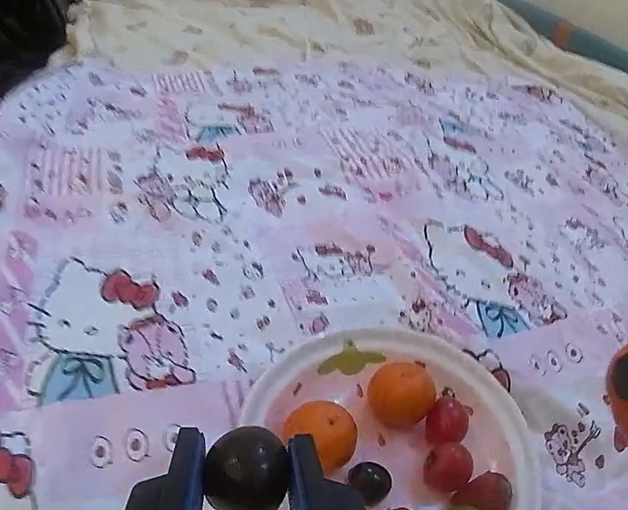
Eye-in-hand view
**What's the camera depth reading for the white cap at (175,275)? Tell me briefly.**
The camera can't see the white cap from here.

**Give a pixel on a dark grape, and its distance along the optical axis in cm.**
(369,480), 23.9 cm

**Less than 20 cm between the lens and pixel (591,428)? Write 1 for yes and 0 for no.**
0

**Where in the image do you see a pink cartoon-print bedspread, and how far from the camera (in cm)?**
(167,241), 36.1 cm

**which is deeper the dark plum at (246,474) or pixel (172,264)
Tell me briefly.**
Pixel (172,264) is deeper.

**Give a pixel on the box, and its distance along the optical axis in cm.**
I don't see any box in this image.

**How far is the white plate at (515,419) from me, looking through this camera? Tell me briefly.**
About 28.0 cm.

